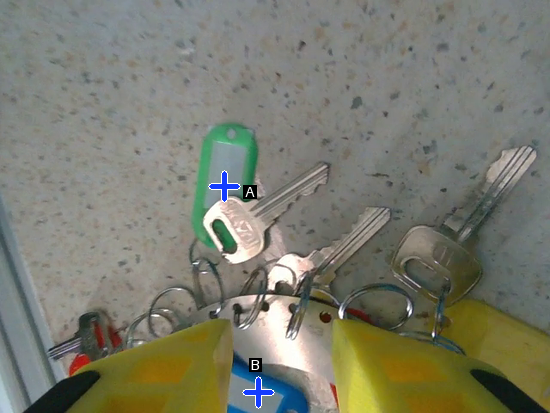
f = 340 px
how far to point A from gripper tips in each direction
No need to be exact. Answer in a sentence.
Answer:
I can touch point A with my fingertips by moving 22 millimetres left, 23 millimetres up and 53 millimetres forward.
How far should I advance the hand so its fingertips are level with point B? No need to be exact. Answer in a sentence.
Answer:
Moving straight along its axis, the tool tip reaches the level of point B after 21 millimetres.
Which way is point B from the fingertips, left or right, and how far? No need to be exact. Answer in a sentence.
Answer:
Lining my fingers up with point B takes a sideways move of 9 millimetres left.
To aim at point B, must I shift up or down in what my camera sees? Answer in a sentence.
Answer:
Judging by the wrist camera, the tool tip reaches alignment with point B by moving down.
